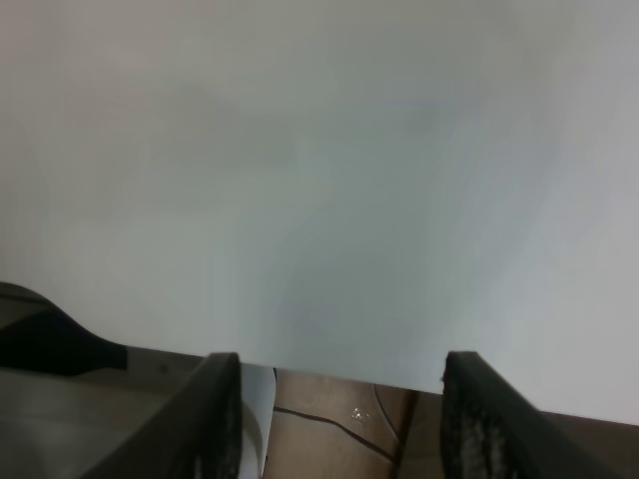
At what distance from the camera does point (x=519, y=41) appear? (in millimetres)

279

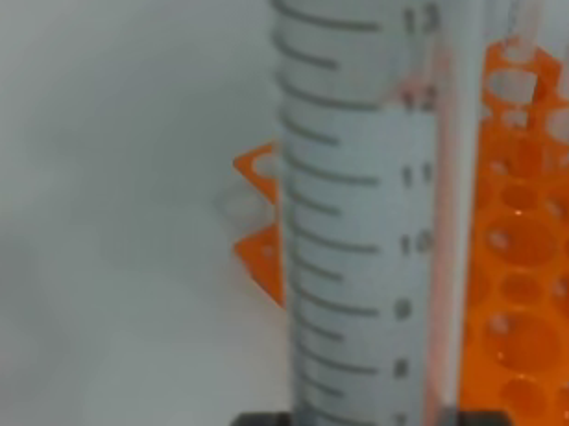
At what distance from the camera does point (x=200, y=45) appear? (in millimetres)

608

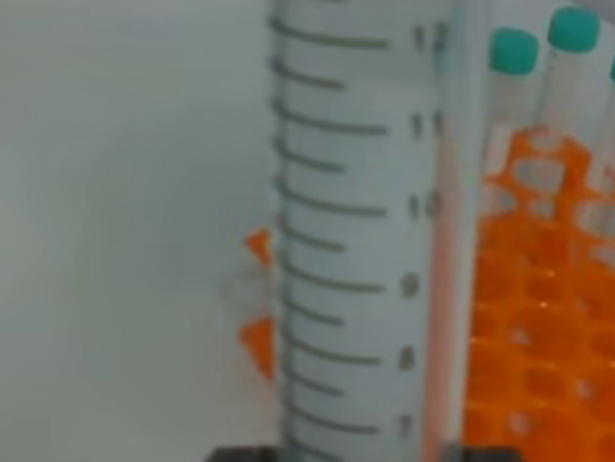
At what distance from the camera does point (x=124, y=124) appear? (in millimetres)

638

